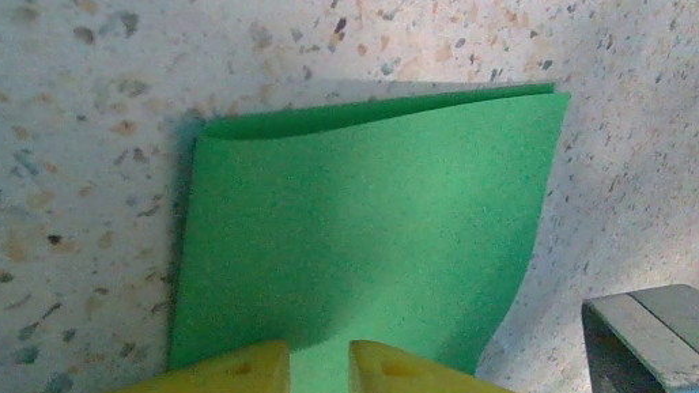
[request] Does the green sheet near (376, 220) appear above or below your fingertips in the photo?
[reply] Above.
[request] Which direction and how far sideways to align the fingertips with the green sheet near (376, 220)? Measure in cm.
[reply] Right by 1.1 cm.
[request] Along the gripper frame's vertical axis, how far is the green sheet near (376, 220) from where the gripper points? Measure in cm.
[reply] Up by 2.3 cm.
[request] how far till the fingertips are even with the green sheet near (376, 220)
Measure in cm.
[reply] 1.2 cm.
